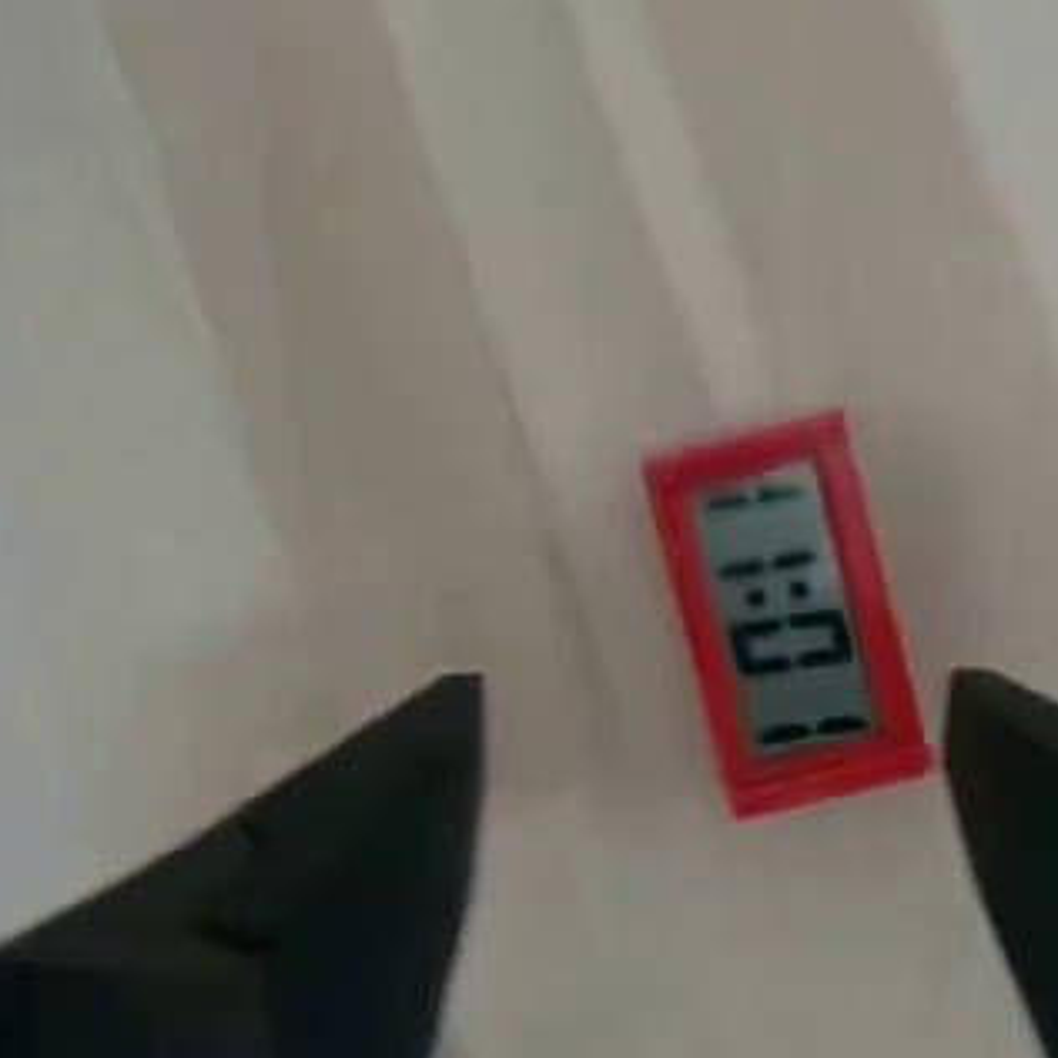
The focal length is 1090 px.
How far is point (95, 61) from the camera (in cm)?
19.9
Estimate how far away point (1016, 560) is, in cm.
19.0
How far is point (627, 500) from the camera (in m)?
0.193
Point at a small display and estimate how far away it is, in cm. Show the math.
Position in the image: (768, 544)
Edge pixels: (750, 480), (816, 746)
Apparent size = √((816 - 750)² + (746 - 480)²) = 274 px
Actual size ≈ 4.6 cm
Distance from the camera = focal length · actual size / apparent size = 1090 · 4.6 / 274 = 18.3 cm
